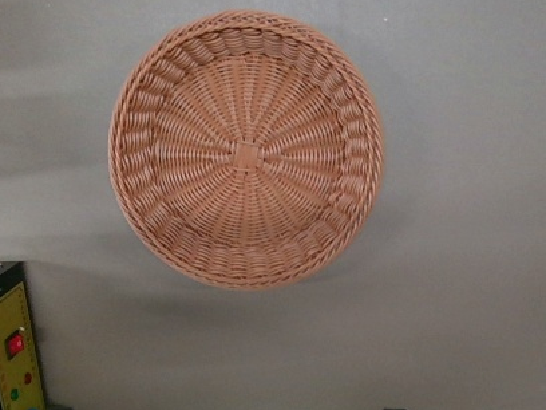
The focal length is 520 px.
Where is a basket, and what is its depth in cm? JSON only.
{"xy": [245, 153], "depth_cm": 59.2}
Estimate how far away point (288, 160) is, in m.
0.593
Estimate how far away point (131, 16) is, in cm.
56.3
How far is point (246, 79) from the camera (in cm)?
56.9
